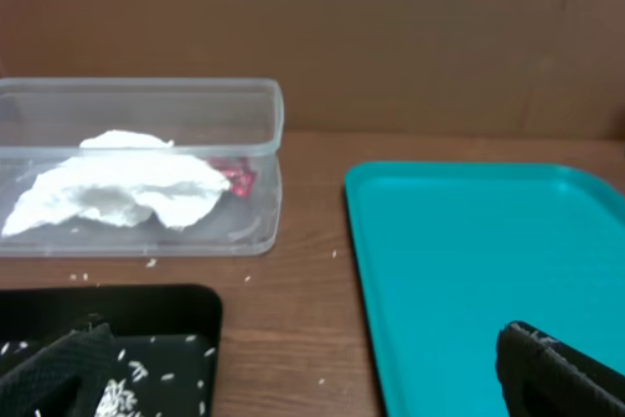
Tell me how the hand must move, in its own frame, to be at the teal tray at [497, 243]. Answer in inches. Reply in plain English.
It's 7.2 in right, 5.5 in down and 10.1 in forward.
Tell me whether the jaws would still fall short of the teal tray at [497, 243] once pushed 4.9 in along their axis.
Yes.
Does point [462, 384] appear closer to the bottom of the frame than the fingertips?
Yes.
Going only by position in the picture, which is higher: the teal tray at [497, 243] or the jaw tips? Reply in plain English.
In the picture, the teal tray at [497, 243] appears higher than the jaw tips.
